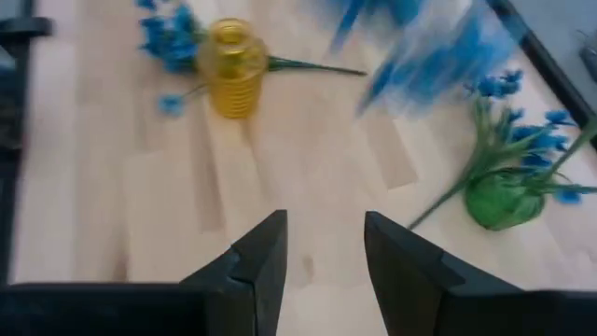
- How long is the yellow vase at (x=233, y=52) from one end to the other? Answer in millimeters. Leave out the unit.
= 104
- Hey, how wide's the yellow vase at (x=233, y=52)? Answer in millimeters. Leave out the unit.
= 66
